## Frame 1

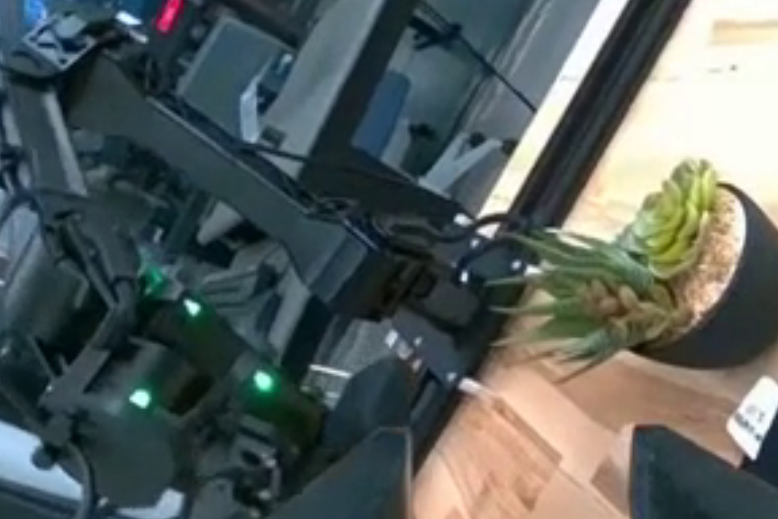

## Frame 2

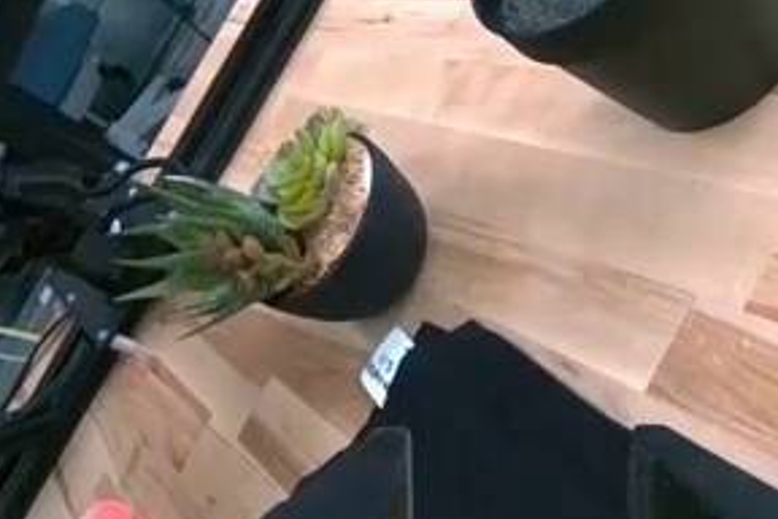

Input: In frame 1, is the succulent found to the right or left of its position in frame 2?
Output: right
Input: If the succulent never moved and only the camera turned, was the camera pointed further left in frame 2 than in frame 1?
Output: no
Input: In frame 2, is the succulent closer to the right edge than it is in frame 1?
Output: no
